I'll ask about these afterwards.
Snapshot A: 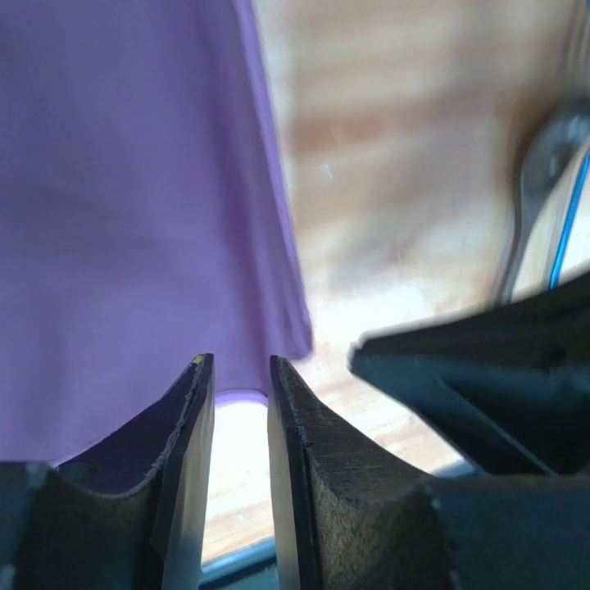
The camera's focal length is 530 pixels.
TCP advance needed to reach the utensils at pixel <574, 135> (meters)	0.111
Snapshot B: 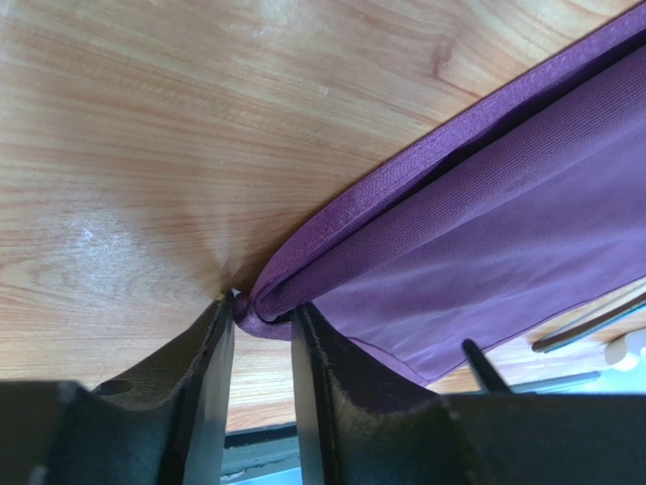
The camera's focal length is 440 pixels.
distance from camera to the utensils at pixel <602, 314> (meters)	0.342
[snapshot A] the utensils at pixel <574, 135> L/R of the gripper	right
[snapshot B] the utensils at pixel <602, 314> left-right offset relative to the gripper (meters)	right 0.267
